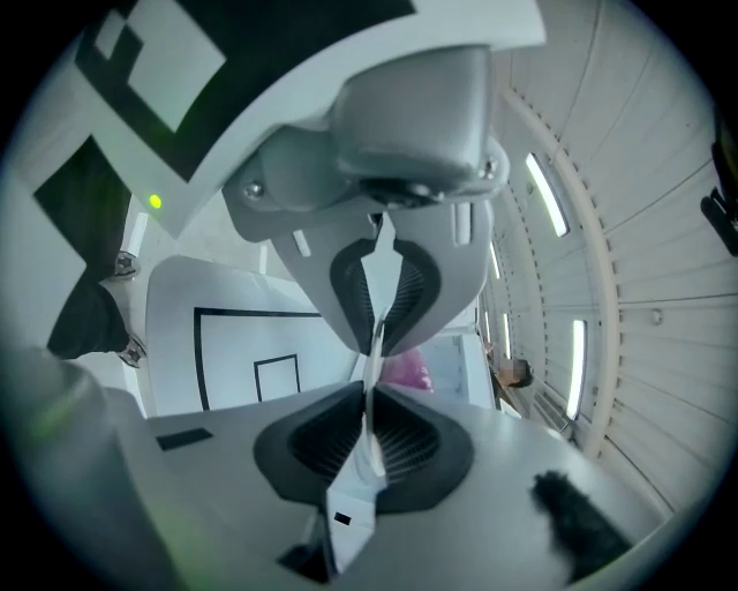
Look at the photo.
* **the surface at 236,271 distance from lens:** 0.177 m.
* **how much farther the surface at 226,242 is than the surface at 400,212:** 0.098 m.
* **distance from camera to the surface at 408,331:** 0.108 m.
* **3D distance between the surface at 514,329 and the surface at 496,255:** 1.694 m.
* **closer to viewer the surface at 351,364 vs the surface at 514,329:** The surface at 351,364.
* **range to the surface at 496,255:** 3.454 m.
